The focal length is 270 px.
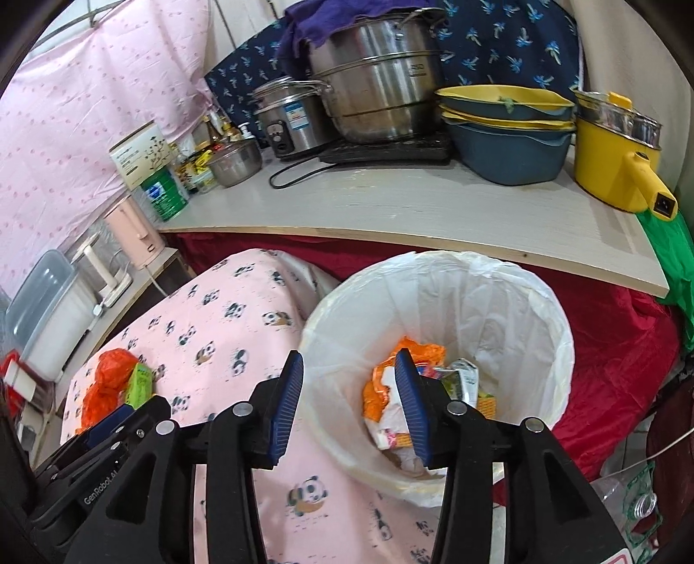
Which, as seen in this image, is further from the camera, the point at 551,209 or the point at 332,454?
the point at 551,209

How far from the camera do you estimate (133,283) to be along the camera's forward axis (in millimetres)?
676

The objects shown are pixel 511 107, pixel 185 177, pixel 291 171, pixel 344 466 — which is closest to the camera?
pixel 344 466

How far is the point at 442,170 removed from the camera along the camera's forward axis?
0.421 meters

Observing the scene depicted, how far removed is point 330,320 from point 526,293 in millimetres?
205

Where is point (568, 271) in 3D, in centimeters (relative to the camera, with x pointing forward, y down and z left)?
(21.8, -2.2, -23.7)

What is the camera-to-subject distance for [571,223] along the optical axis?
0.247 m

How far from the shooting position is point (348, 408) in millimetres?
276

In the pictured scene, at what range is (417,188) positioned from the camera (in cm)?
39.1

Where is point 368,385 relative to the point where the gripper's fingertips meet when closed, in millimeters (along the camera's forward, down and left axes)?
(211, 86, -25)

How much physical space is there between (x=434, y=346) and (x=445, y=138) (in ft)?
1.193

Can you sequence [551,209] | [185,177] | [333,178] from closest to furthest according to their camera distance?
1. [551,209]
2. [333,178]
3. [185,177]

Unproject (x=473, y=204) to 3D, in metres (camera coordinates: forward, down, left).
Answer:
(0.324, -0.119, -0.170)

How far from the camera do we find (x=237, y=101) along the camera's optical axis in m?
0.922

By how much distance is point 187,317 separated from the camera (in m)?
0.378

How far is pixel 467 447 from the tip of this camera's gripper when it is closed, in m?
0.078

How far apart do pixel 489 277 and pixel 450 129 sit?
0.900ft

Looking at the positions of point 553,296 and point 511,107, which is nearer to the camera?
point 553,296

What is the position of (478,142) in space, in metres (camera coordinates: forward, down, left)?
(0.311, -0.215, -0.186)

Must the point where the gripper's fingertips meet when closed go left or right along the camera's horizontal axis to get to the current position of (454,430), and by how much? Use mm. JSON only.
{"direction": "right", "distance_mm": 30}

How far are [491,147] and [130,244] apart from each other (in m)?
0.999

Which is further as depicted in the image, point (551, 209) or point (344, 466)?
point (551, 209)

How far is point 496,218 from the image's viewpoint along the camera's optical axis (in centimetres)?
29.2

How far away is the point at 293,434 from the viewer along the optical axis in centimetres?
20.5

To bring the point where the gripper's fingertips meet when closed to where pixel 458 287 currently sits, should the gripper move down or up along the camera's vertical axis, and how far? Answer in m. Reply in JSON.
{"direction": "up", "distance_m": 0.042}

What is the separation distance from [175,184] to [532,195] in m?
1.056

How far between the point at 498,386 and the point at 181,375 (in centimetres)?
42.4
